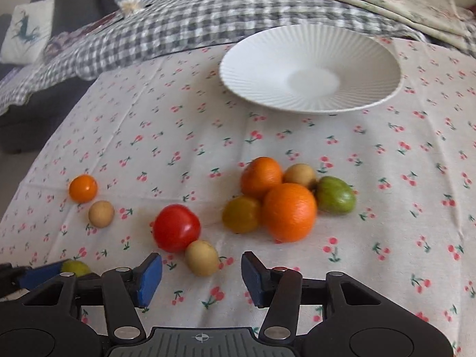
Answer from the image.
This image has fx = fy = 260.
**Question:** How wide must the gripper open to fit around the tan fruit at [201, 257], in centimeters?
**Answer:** 2.4 centimeters, roughly.

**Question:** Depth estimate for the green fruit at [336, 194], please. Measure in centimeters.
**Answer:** About 16.6 centimeters.

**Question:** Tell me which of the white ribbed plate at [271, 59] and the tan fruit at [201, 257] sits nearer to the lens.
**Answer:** The tan fruit is closer to the camera.

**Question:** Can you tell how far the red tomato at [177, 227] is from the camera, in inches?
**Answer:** Estimated at 7.5 inches.

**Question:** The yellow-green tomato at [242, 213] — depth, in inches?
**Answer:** The depth is 7.3 inches.

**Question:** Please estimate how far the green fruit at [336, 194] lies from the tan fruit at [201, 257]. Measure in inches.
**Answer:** Roughly 4.2 inches.

